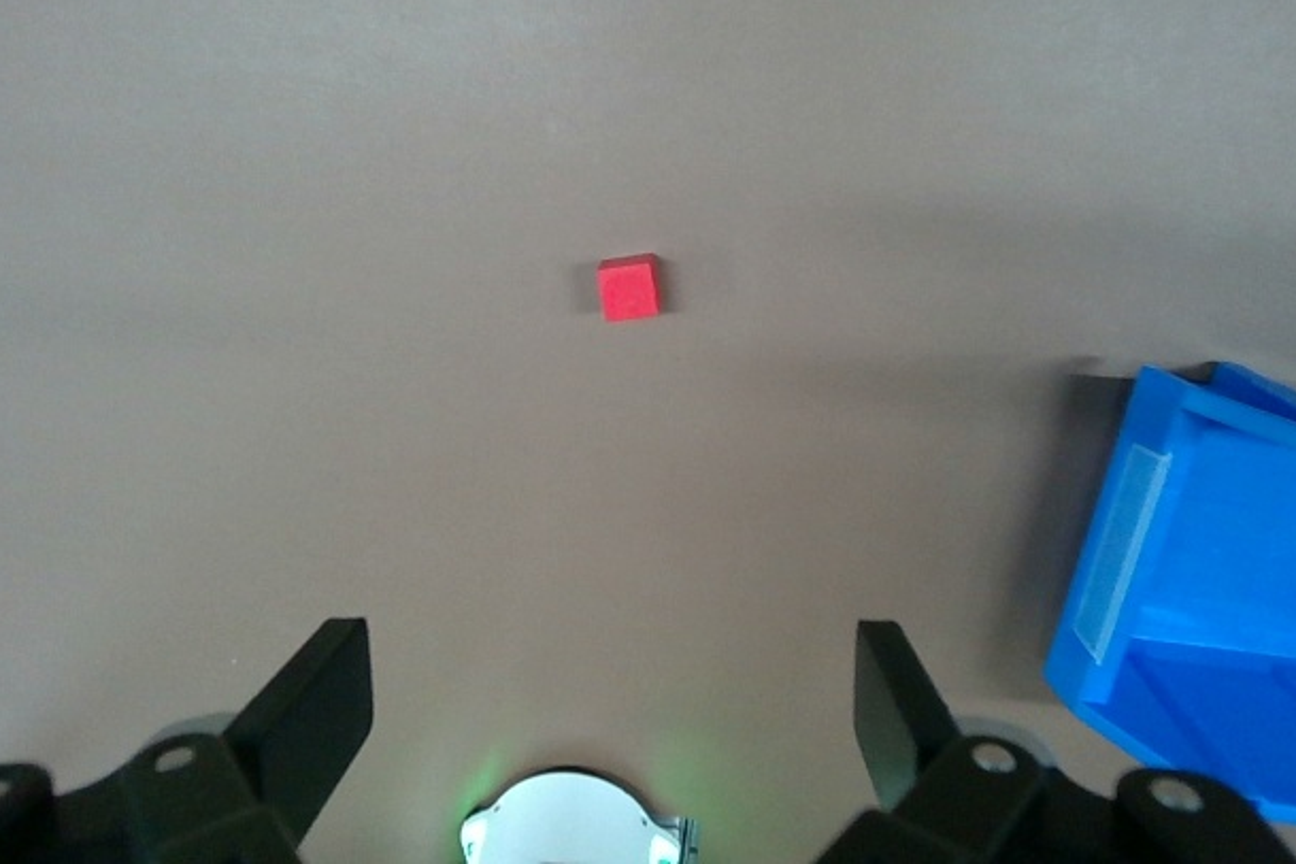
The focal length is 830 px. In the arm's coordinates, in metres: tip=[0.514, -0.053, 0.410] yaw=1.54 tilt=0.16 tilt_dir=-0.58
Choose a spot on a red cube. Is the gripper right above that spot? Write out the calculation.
Red cube: at (628, 279)
Where the gripper would land: (699, 321)
Gap right in the image ≈ -0.043 m
Gap up in the image ≈ 0.033 m
Image right, in the arm's axes = (cos(yaw), sin(yaw)) = (cos(1.54), sin(1.54)) = (0.031, 1.000)
Image up, in the arm's axes = (-sin(yaw), cos(yaw)) = (-1.000, 0.031)
Move = gap right * image right + gap up * image up = -0.043 * (0.031, 1.000) + 0.033 * (-1.000, 0.031) = (-0.034, -0.042) m
Goal = tip + move = (0.514, -0.053) + (-0.034, -0.042) = (0.480, -0.095) m
Length of the move = sqrt((-0.034)^2 + (-0.042)^2) = 0.054 m
Lined up (within 0.02 m)? 0.054 >= 0.02, so no
